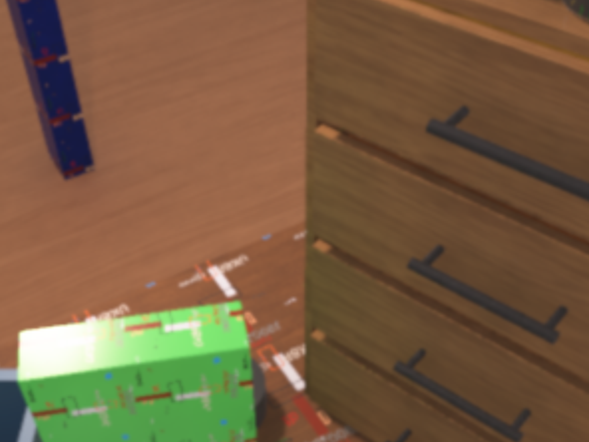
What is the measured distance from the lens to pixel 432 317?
0.770 meters

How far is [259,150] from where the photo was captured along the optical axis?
9.542 feet

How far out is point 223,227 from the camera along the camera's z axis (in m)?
2.614

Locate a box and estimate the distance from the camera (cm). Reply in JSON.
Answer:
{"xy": [150, 427], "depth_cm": 71.0}

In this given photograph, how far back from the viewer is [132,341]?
66.9 cm
